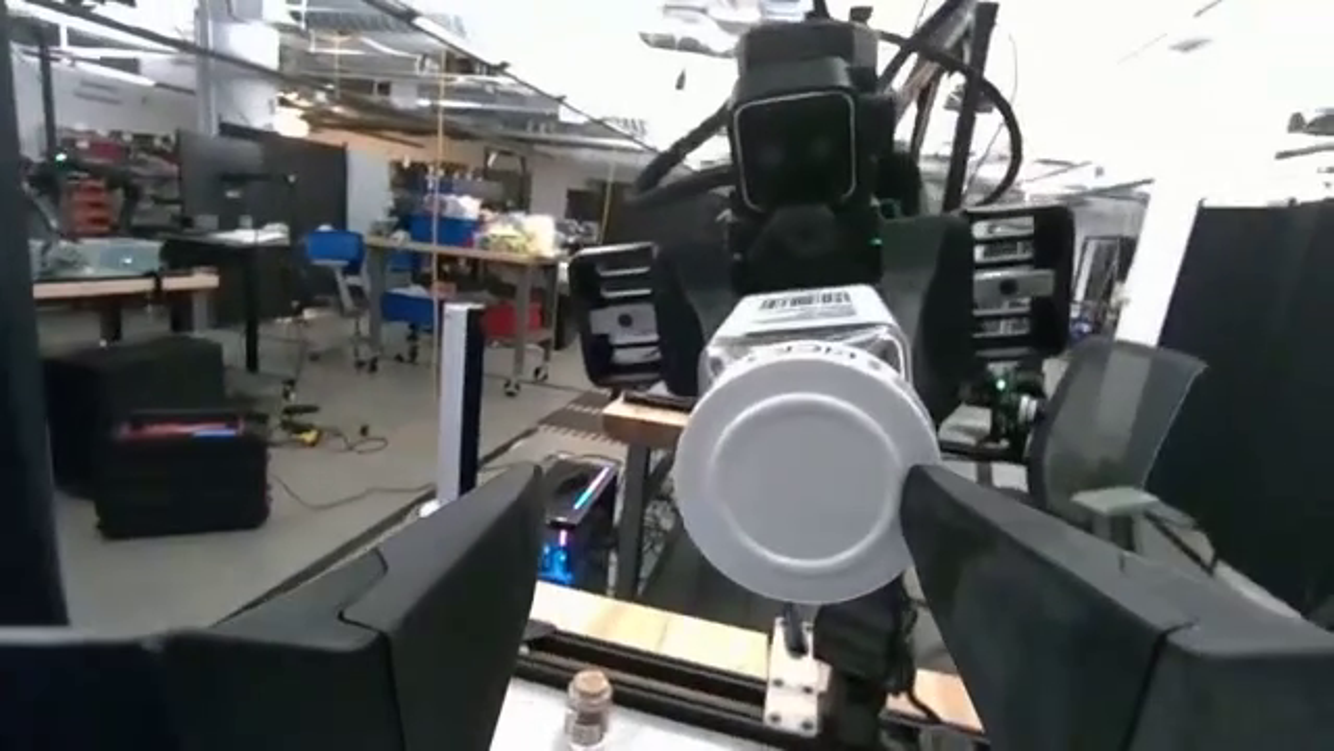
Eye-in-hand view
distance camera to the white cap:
4.2 inches
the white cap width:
1.4 inches
